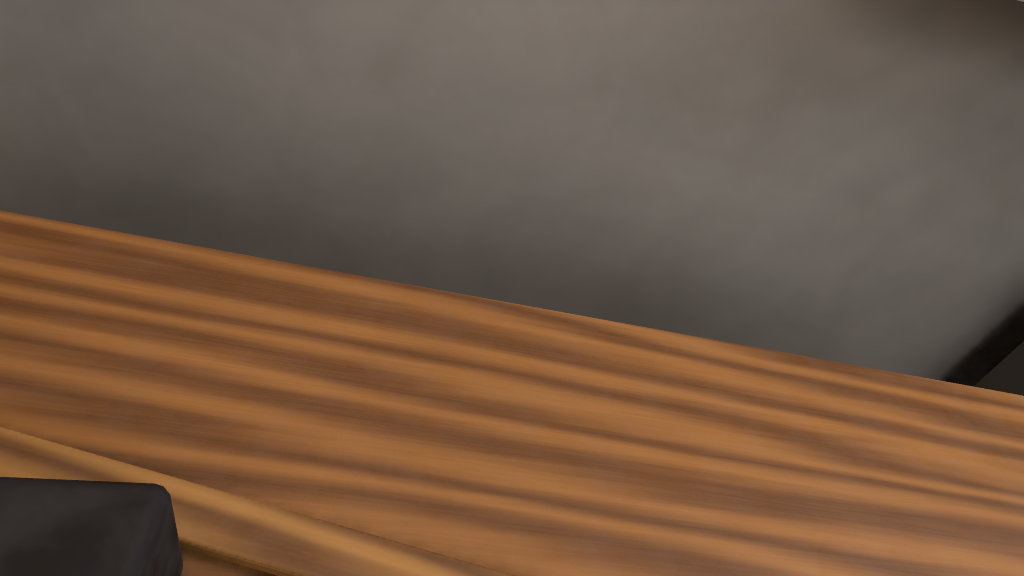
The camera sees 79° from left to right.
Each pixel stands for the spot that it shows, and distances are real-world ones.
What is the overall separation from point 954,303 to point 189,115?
7.359 ft

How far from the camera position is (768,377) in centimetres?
84.2

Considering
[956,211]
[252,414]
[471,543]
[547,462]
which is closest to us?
[471,543]

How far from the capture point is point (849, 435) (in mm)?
795

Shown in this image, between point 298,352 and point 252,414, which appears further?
point 298,352

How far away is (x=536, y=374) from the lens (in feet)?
2.432

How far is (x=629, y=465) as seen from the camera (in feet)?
2.212

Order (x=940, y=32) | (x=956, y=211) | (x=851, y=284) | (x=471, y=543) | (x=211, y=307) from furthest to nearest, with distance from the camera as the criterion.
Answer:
(x=851, y=284), (x=956, y=211), (x=940, y=32), (x=211, y=307), (x=471, y=543)

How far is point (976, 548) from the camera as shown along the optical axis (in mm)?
707

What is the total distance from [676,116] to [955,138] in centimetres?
71.6

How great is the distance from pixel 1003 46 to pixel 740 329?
97.6 centimetres

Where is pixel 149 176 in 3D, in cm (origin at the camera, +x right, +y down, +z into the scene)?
(-94.3, -29.0, 162.7)

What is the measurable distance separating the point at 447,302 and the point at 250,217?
1.133m

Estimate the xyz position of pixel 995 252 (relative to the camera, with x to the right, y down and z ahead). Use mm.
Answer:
(1399, -103, 1810)

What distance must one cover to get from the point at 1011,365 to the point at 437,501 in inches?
81.75

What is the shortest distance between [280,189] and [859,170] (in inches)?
59.81

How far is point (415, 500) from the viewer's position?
0.583 metres

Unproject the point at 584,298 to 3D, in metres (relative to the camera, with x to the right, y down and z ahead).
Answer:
(0.222, 0.032, 1.913)

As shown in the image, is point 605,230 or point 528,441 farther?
point 605,230

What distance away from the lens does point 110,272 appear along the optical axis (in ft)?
2.290

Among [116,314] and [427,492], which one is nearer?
[427,492]

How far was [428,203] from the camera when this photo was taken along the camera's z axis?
1687 millimetres

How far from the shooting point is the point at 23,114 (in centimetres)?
151.4
